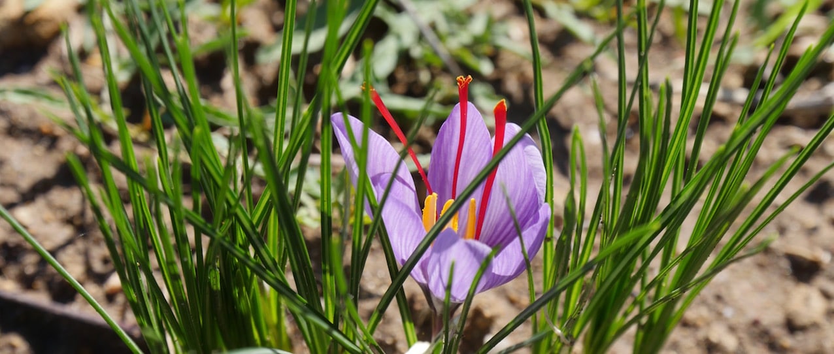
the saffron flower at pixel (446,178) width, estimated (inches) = 1.9
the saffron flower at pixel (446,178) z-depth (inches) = 9.3
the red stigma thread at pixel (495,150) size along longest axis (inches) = 1.1
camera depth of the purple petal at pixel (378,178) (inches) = 8.7
